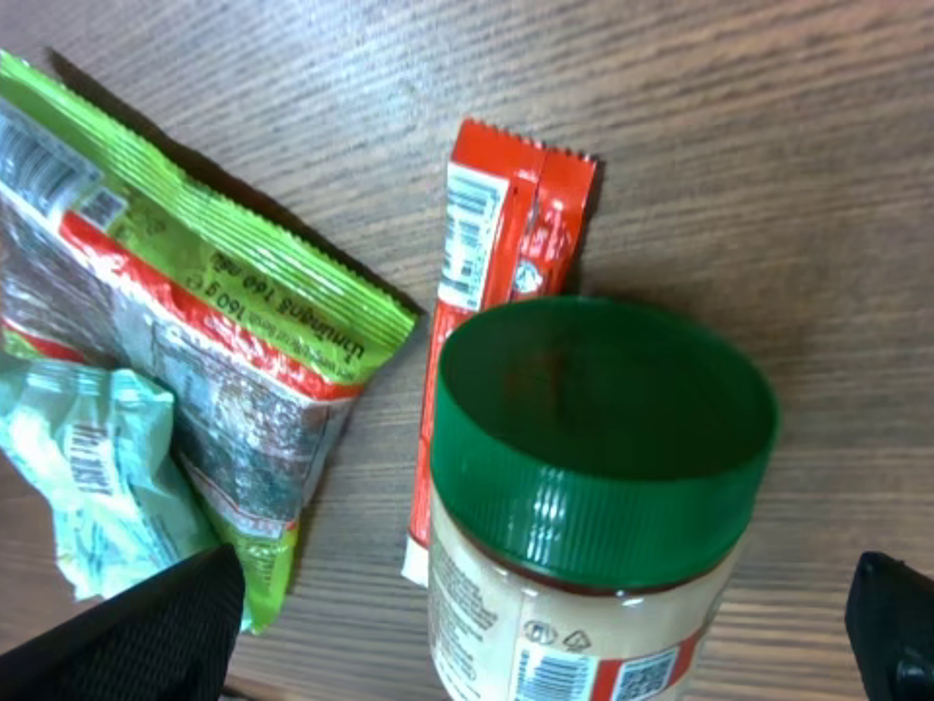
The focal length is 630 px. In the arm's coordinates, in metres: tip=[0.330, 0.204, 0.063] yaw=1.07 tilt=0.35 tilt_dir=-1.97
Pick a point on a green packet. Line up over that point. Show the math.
Green packet: at (158, 283)
Going straight down, the gripper lands at: (560, 544)
Offset right in the picture ~ -0.132 m
Offset up in the picture ~ 0.012 m
Picture right, in the arm's axes = (cos(yaw), sin(yaw)) = (cos(1.07), sin(1.07)) = (0.480, 0.877)
Picture up, in the arm's axes = (-sin(yaw), cos(yaw)) = (-0.877, 0.480)
Move = offset right * picture right + offset up * picture up = -0.132 * (0.480, 0.877) + 0.012 * (-0.877, 0.480) = (-0.074, -0.110) m
Goal = tip + move = (0.330, 0.204) + (-0.074, -0.110) = (0.256, 0.094) m
Distance to move = sqrt((-0.074)**2 + (-0.110)**2) = 0.133 m
Lined up to begin with (within 0.02 m)? 0.133 >= 0.02, so no
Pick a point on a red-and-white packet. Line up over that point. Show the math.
Red-and-white packet: at (518, 182)
Going straight down, the gripper lands at: (560, 544)
Offset right in the picture ~ -0.032 m
Offset up in the picture ~ 0.043 m
Picture right, in the arm's axes = (cos(yaw), sin(yaw)) = (cos(1.07), sin(1.07)) = (0.480, 0.877)
Picture up, in the arm's axes = (-sin(yaw), cos(yaw)) = (-0.877, 0.480)
Move = offset right * picture right + offset up * picture up = -0.032 * (0.480, 0.877) + 0.043 * (-0.877, 0.480) = (-0.053, -0.007) m
Goal = tip + move = (0.330, 0.204) + (-0.053, -0.007) = (0.277, 0.197) m
Distance to move = sqrt((-0.053)**2 + (-0.007)**2) = 0.053 m
Lined up to begin with (within 0.02 m)? 0.053 >= 0.02, so no
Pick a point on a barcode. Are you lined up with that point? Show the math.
Barcode: at (475, 187)
Going straight down, the gripper lands at: (560, 544)
Offset right in the picture ~ -0.043 m
Offset up in the picture ~ 0.040 m
Picture right, in the arm's axes = (cos(yaw), sin(yaw)) = (cos(1.07), sin(1.07)) = (0.480, 0.877)
Picture up, in the arm's axes = (-sin(yaw), cos(yaw)) = (-0.877, 0.480)
Move = offset right * picture right + offset up * picture up = -0.043 * (0.480, 0.877) + 0.040 * (-0.877, 0.480) = (-0.056, -0.019) m
Goal = tip + move = (0.330, 0.204) + (-0.056, -0.019) = (0.274, 0.185) m
Distance to move = sqrt((-0.056)**2 + (-0.019)**2) = 0.059 m
Lined up (within 0.02 m)? 0.059 >= 0.02, so no
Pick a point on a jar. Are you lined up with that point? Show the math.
Jar: at (610, 415)
Going straight down, the gripper lands at: (560, 544)
Offset right in the picture ~ 0.003 m
Offset up in the picture ~ 0.014 m
Picture right, in the arm's axes = (cos(yaw), sin(yaw)) = (cos(1.07), sin(1.07)) = (0.480, 0.877)
Picture up, in the arm's axes = (-sin(yaw), cos(yaw)) = (-0.877, 0.480)
Move = offset right * picture right + offset up * picture up = 0.003 * (0.480, 0.877) + 0.014 * (-0.877, 0.480) = (-0.011, 0.009) m
Goal = tip + move = (0.330, 0.204) + (-0.011, 0.009) = (0.319, 0.213) m
Distance to move = sqrt((-0.011)**2 + 0.009**2) = 0.014 m
Lined up (within 0.02 m)? 0.014 < 0.02, so yes
